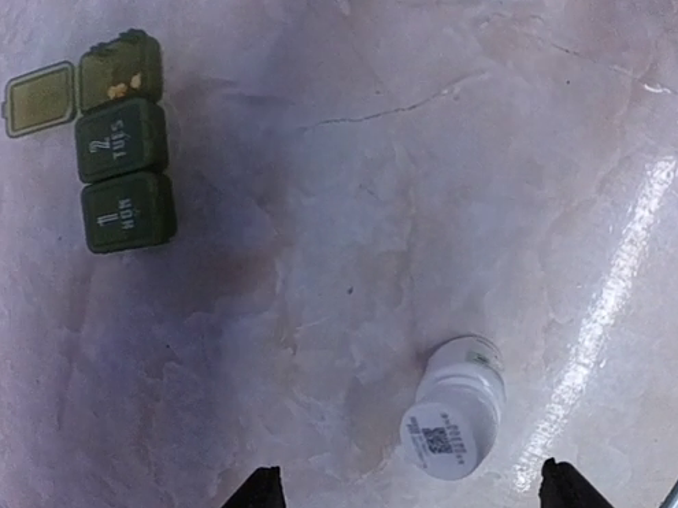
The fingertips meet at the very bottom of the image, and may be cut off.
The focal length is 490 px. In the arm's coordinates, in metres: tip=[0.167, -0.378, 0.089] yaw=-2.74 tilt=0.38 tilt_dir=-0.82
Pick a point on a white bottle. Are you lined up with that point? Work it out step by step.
White bottle: pixel (449, 426)
Going straight down, the gripper lands at: (428, 424)
Error right in the image ≈ 0.006 m
Error up in the image ≈ 0.001 m
Image right, in the arm's axes = (cos(yaw), sin(yaw)) = (cos(-2.74), sin(-2.74)) = (-0.920, -0.391)
Image up, in the arm's axes = (-sin(yaw), cos(yaw)) = (0.391, -0.920)
Move = error right * image right + error up * image up = 0.006 * (-0.920, -0.391) + 0.001 * (0.391, -0.920) = (-0.005, -0.003) m
New position = tip + move = (0.167, -0.378) + (-0.005, -0.003) = (0.162, -0.381) m
Distance to move = sqrt((-0.005)^2 + (-0.003)^2) = 0.006 m
Lined up (within 0.02 m)? 0.006 < 0.02, so yes
